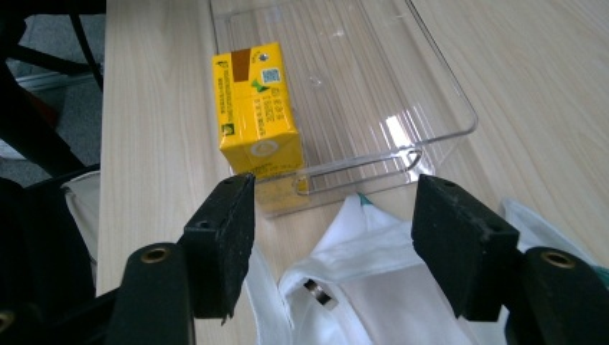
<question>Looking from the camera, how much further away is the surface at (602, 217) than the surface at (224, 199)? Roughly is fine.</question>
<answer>From the viewpoint, the surface at (602, 217) is farther than the surface at (224, 199) by approximately 15 cm.</answer>
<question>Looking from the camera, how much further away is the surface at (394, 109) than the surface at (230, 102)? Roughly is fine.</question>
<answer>From the viewpoint, the surface at (394, 109) is farther than the surface at (230, 102) by approximately 12 cm.</answer>
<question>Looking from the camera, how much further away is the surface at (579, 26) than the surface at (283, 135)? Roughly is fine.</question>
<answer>From the viewpoint, the surface at (579, 26) is farther than the surface at (283, 135) by approximately 16 cm.</answer>
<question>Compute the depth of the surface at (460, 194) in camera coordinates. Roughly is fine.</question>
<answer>The estimated depth of the surface at (460, 194) from the camera is 8 cm.</answer>
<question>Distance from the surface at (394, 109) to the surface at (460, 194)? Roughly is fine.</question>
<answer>Going straight from the surface at (460, 194) to the surface at (394, 109) covers 22 cm.</answer>
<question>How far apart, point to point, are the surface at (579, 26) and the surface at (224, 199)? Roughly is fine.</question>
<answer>Taking depth into account, the surface at (579, 26) and the surface at (224, 199) are 41 cm apart.</answer>
